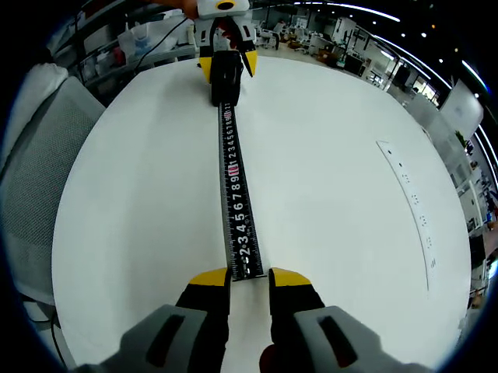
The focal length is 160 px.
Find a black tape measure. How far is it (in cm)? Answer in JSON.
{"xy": [243, 248], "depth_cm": 12.4}
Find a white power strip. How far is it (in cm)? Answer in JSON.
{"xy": [390, 151], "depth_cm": 23.8}
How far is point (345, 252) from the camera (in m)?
0.140
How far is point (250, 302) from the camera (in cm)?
11.3
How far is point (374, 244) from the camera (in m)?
0.146
